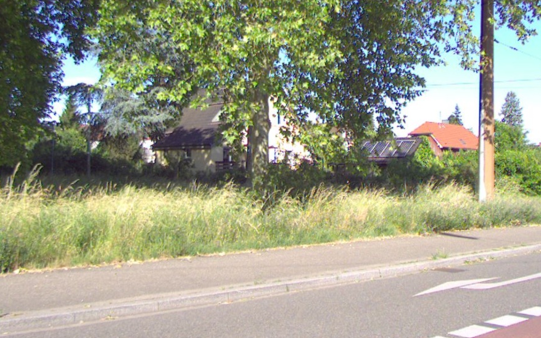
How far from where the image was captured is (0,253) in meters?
8.15

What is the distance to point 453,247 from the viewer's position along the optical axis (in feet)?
39.7

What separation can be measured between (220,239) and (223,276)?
255 cm

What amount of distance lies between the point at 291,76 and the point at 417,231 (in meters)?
4.79

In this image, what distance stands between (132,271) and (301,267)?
2541mm

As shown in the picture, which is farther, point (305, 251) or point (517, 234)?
point (517, 234)

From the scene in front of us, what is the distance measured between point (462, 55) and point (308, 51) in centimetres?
673

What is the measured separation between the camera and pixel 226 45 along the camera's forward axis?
1101 cm

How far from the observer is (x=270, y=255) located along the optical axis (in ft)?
34.4

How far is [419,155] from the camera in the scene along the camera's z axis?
129ft

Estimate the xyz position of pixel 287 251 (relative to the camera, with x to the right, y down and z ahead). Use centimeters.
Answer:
(29, 141, 1083)

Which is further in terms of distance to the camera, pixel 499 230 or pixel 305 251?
pixel 499 230

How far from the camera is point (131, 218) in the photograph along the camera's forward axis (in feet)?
35.2

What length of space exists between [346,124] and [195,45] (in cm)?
974

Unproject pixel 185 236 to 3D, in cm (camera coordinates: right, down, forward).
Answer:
(-148, 113, 1060)

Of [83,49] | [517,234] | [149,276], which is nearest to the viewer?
[149,276]

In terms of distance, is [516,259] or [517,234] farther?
[517,234]

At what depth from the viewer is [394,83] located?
60.0ft

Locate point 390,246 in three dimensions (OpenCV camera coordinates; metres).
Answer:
(2.30, 1.44, 11.85)

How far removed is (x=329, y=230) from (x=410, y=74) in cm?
718

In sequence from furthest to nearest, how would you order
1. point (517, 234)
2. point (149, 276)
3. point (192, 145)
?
point (192, 145), point (517, 234), point (149, 276)

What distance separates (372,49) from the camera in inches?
710

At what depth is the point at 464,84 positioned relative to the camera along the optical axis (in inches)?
1151
